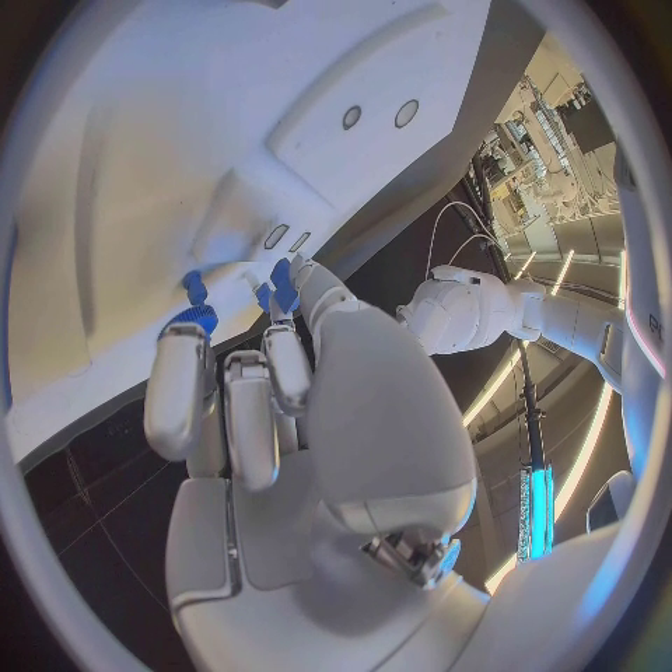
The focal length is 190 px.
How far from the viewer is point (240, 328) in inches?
11.29

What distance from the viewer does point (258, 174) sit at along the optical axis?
0.269ft

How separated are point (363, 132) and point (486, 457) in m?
3.409

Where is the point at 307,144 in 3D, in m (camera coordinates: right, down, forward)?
(-0.011, -0.079, 0.079)

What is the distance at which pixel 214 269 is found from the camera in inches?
4.91

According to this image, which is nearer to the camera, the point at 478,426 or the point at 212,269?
the point at 212,269

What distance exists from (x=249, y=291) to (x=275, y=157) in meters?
0.144

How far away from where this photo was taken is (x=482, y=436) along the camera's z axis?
87.92 inches

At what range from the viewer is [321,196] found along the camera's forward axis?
13.3 cm

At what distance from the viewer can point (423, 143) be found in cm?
14.0

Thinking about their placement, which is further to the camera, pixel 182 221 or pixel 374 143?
pixel 374 143

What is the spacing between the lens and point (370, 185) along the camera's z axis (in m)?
0.163

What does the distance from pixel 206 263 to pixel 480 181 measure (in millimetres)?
708

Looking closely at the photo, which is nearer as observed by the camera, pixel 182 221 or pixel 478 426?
pixel 182 221

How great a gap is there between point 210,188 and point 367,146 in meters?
0.103

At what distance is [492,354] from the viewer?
109.7 cm

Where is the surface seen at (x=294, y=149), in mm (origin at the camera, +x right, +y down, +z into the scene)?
(-17, -75, 77)

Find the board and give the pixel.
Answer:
(212, 126)
